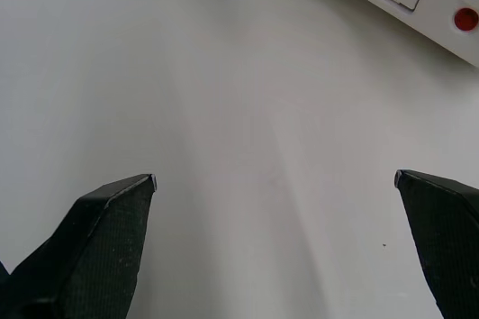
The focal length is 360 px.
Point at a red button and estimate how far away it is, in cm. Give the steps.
Position in the image: (466, 19)
Opposite edges: (466, 8), (466, 31)
Size in the image = 31 - 8 = 23 px
Physical size: about 1.1 cm
Depth = focal length * physical size / size in the image = 360 * 1.1 / 23 = 17.2 cm
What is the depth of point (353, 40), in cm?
23.0
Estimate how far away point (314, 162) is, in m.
0.19
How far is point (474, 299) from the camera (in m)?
0.07
